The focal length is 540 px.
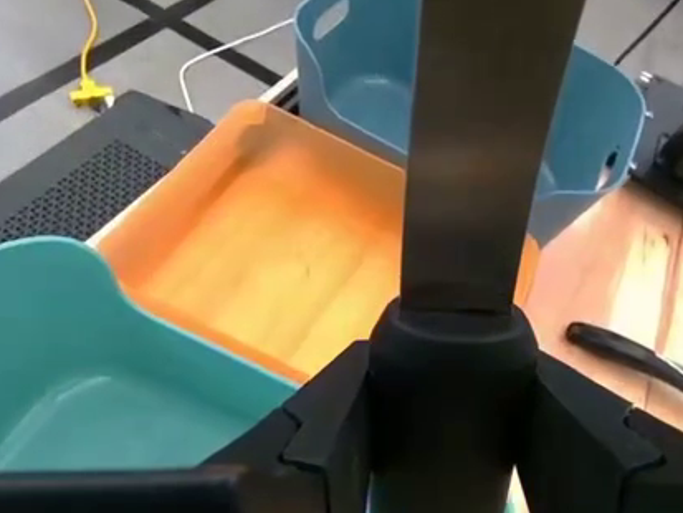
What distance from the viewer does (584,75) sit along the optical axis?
469 mm

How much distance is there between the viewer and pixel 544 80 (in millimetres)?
70

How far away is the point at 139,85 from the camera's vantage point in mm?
1761

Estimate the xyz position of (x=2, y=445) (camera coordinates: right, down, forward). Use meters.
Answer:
(-0.184, 0.104, 0.304)

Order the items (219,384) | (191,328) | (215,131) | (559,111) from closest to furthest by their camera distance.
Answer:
1. (219,384)
2. (191,328)
3. (215,131)
4. (559,111)

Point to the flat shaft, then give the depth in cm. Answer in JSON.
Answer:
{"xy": [496, 141], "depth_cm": 7.5}

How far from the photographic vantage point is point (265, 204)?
0.450m

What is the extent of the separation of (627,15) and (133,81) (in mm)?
2444

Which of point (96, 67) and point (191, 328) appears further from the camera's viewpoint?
point (96, 67)

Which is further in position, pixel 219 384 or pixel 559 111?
pixel 559 111

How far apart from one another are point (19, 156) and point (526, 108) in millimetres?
1712

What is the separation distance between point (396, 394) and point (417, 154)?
3.6 cm

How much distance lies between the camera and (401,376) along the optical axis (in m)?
0.080

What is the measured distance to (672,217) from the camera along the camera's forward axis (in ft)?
1.769

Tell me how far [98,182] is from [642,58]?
2651mm

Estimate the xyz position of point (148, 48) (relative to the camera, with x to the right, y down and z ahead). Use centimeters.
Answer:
(-63.8, -68.9, 186.8)

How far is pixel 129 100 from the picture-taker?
0.728 metres

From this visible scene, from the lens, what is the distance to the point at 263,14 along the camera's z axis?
6.890 feet
